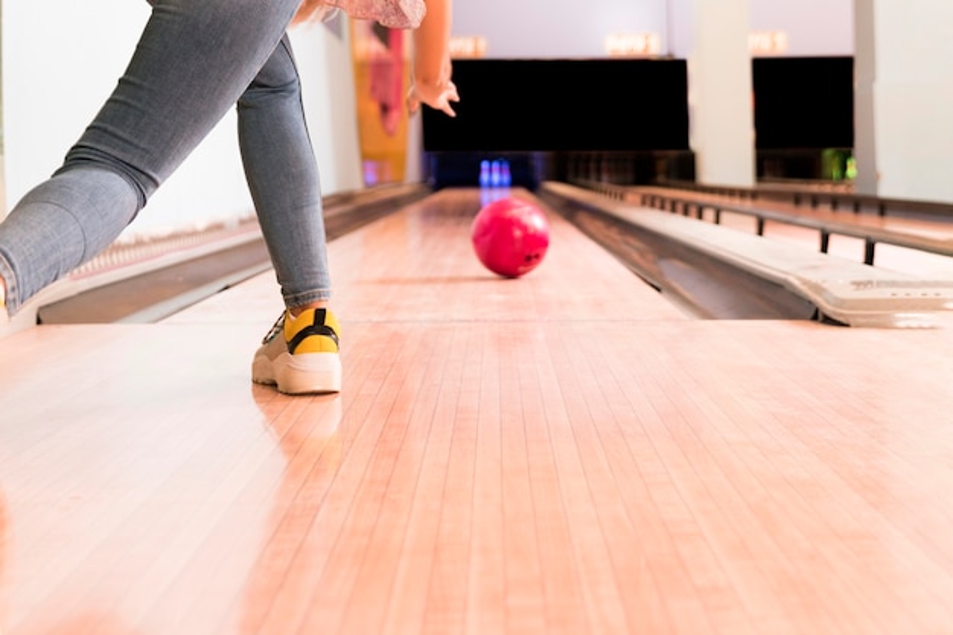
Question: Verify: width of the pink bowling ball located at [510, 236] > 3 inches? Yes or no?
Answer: Yes.

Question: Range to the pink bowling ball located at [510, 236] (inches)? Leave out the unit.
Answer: 178.9

